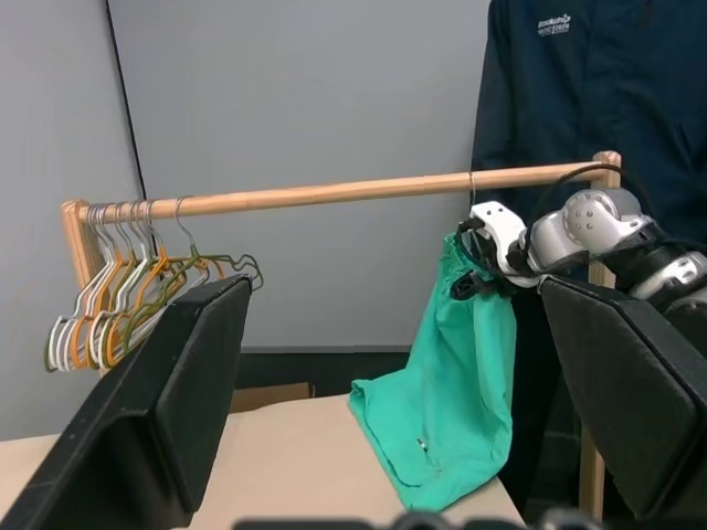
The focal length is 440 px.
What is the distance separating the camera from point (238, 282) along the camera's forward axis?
0.324 feet

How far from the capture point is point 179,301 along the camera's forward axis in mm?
81

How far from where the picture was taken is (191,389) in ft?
0.229

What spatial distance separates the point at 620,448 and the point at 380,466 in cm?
47.7

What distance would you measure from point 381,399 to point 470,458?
0.153 m

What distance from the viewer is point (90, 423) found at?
5.8cm

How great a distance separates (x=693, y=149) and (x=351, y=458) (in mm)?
674

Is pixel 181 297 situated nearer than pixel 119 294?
Yes

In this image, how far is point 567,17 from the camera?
69.5cm

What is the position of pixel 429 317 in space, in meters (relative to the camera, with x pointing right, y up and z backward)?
(0.112, -0.069, -0.621)

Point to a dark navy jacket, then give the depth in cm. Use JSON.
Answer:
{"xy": [601, 101], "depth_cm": 68.7}

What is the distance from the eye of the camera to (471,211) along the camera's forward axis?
1.710 ft

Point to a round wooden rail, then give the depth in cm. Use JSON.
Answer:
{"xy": [330, 193], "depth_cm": 61.5}

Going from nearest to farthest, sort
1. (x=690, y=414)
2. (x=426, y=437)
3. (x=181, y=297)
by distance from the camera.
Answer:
(x=690, y=414), (x=181, y=297), (x=426, y=437)

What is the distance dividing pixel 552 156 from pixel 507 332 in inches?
14.24

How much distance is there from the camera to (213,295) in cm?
8.4

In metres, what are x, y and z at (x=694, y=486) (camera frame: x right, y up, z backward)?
(0.051, -0.032, -0.064)

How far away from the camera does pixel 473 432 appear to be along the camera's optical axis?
0.533 metres

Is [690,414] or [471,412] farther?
[471,412]
